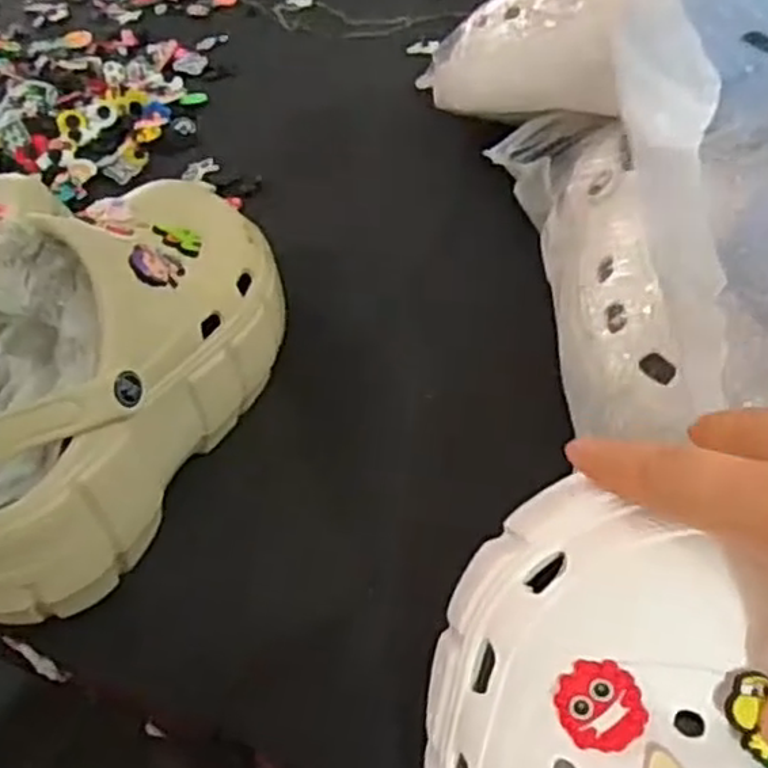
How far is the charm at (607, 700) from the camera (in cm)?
24.0
